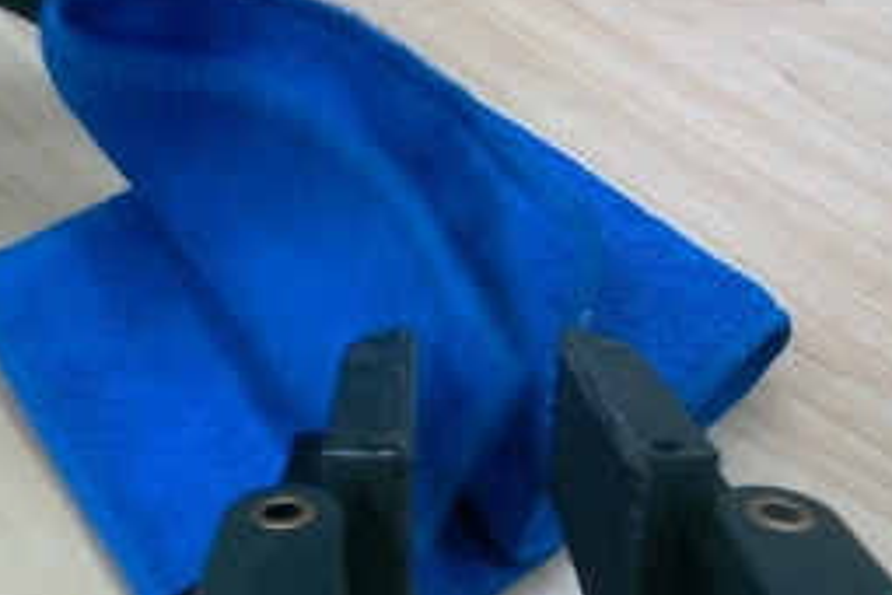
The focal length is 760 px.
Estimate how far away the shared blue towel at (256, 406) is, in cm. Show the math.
Actual size ≈ 11.6 cm
Edges: (135, 589), (465, 94)
Size in the image = √((465 − 135)² + (589 − 94)²) = 595 px
Distance = focal length × actual size / size in the image = 760 × 11.6 / 595 = 14.8 cm
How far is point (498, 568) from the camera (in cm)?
14.8
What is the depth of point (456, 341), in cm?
12.2
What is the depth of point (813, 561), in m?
0.063
